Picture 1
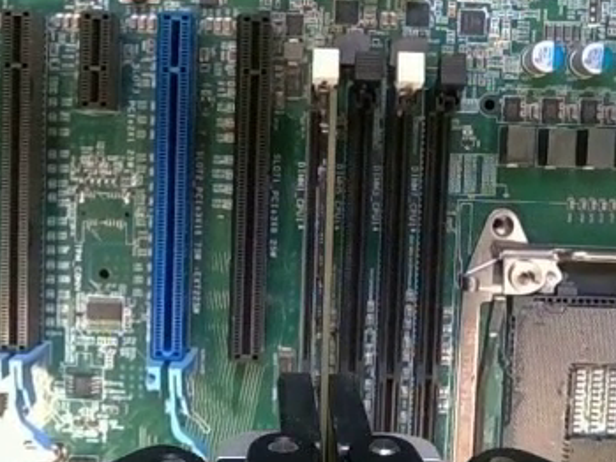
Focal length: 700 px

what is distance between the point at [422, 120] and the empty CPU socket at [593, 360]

80 mm

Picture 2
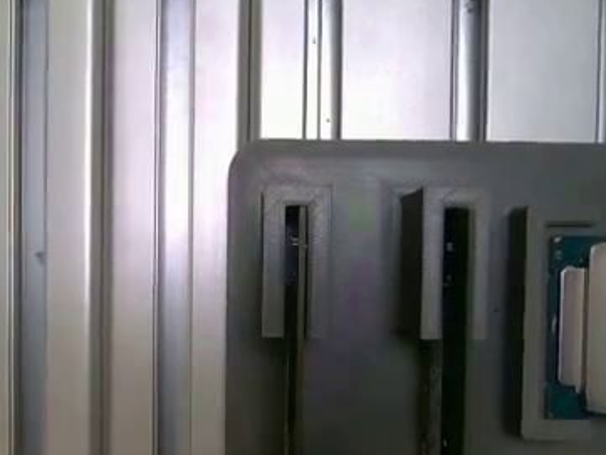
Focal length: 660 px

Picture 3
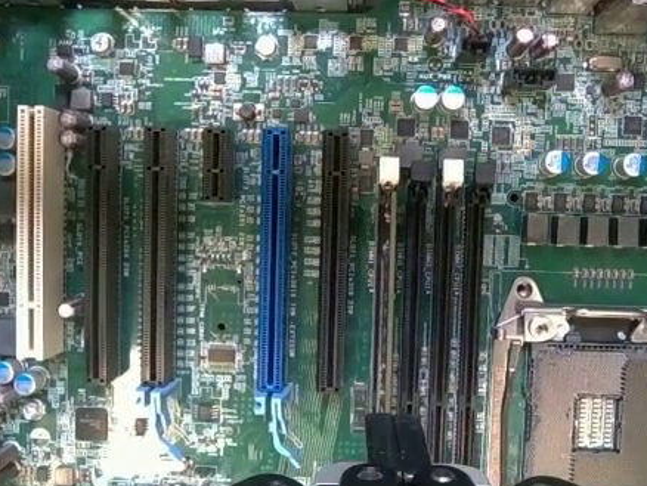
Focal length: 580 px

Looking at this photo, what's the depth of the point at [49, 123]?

199 mm

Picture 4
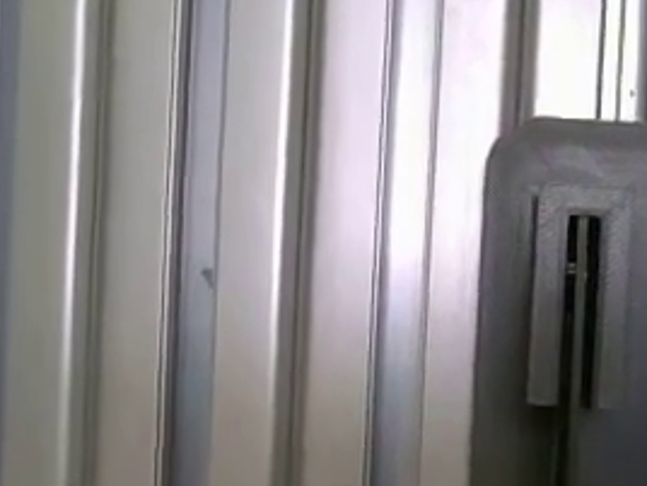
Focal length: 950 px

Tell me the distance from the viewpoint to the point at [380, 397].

179 mm

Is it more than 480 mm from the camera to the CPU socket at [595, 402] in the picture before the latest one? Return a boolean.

False

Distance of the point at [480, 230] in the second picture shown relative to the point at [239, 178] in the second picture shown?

63 mm

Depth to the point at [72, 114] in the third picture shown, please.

200 mm

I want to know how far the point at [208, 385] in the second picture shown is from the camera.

175 mm

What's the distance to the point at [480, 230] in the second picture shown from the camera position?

154 mm

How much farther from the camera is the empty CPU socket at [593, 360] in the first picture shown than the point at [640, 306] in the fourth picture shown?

29 mm

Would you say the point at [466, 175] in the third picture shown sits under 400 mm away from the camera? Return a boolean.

True

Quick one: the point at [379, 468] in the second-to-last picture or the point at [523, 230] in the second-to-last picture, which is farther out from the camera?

The point at [523, 230] in the second-to-last picture

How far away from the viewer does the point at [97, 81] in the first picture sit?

175 mm

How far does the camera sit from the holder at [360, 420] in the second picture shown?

173 mm

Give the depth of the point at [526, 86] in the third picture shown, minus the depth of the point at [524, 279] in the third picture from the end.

26 mm

